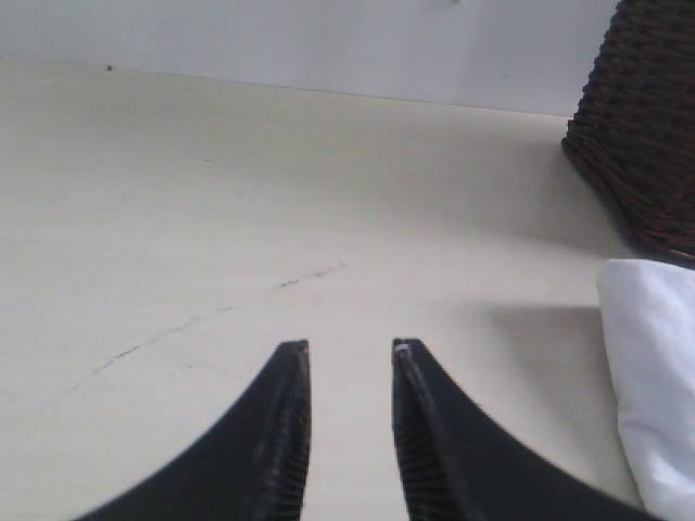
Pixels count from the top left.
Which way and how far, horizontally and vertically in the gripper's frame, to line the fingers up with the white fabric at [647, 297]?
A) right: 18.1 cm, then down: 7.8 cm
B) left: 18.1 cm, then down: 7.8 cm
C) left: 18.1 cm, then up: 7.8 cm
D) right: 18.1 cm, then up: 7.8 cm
A
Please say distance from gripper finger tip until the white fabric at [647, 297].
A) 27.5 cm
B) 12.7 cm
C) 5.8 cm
A
